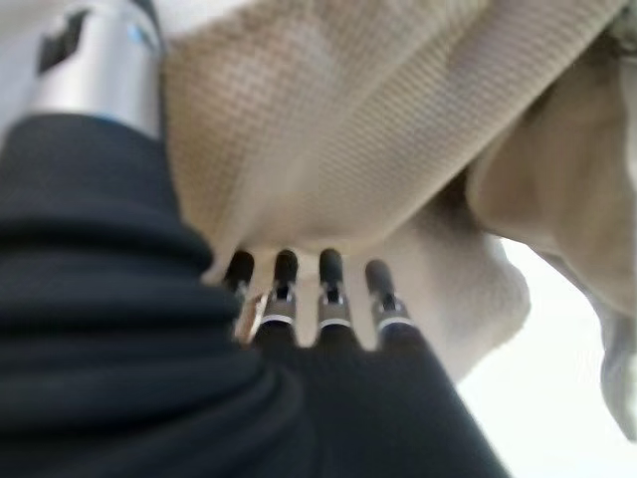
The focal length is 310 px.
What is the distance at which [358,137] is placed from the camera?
12.0 cm

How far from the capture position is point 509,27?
104 millimetres

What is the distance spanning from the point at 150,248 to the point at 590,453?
1.497ft

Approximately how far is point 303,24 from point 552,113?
0.145m

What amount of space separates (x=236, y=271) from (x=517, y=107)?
0.124 m

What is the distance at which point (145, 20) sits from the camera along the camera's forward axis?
83mm

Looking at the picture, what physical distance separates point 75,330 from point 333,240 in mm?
118

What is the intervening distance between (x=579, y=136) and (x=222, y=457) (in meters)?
0.192

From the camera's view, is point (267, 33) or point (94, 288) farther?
point (267, 33)

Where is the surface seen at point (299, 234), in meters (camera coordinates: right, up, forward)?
(0.002, -0.008, 0.146)

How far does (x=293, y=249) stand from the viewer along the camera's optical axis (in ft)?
0.494

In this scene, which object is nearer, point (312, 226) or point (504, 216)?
point (312, 226)

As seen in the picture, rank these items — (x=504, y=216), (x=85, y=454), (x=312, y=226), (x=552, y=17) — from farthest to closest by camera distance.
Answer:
(x=504, y=216), (x=312, y=226), (x=552, y=17), (x=85, y=454)

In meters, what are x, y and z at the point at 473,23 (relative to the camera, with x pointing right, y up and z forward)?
(0.056, 0.062, 0.102)

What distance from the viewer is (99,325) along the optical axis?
51 mm

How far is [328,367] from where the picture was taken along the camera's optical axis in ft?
0.251

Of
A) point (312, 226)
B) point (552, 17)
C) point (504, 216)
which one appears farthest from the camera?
point (504, 216)

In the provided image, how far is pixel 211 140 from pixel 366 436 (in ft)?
0.273

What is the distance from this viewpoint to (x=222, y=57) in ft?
0.280

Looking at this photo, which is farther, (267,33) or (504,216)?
(504,216)

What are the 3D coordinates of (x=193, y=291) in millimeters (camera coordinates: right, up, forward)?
(-20, -14, 62)

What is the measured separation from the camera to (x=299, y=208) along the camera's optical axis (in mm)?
135

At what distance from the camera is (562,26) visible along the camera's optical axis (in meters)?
0.101
